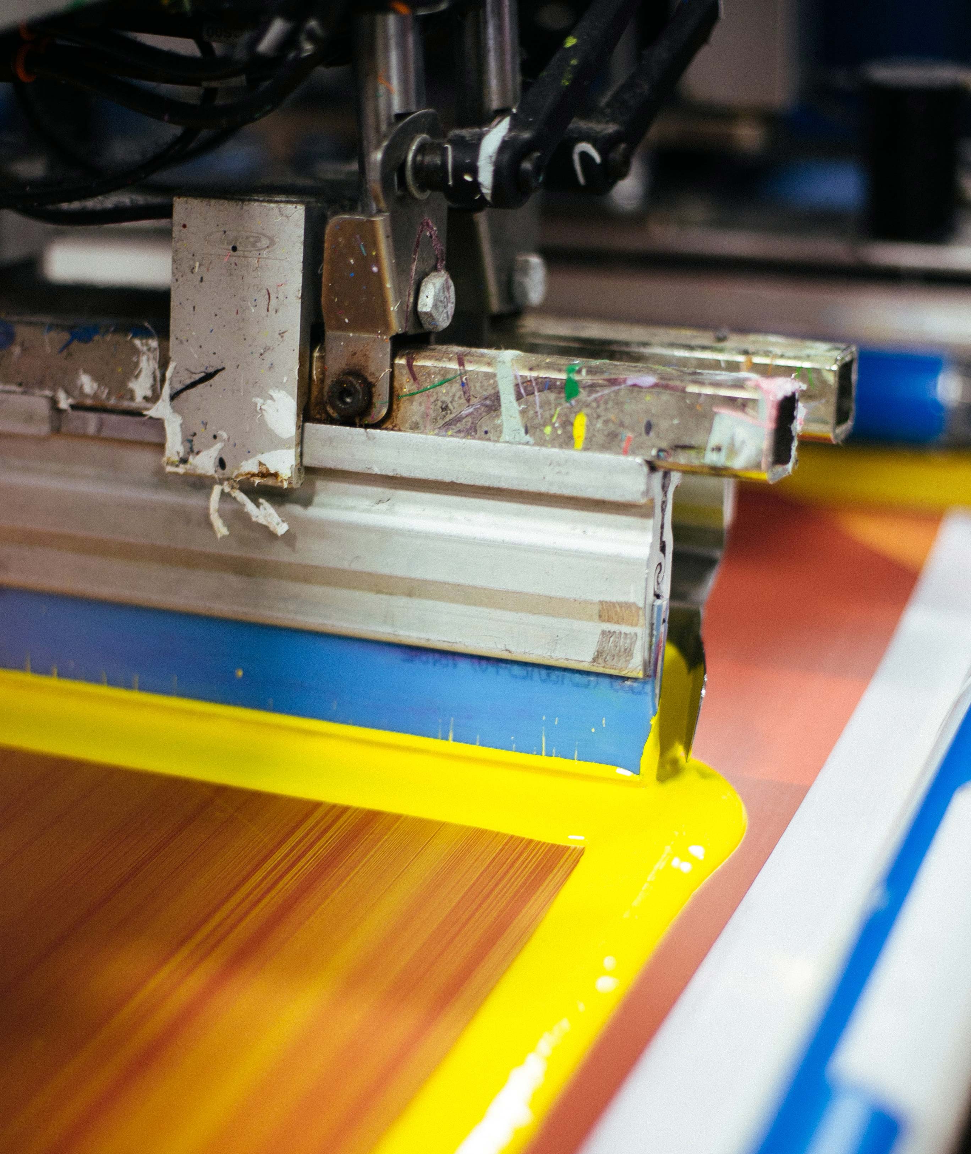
Operator: How wide does the paint-splattered metal bar seen at (601, 407) measure?
Robot: 24 mm
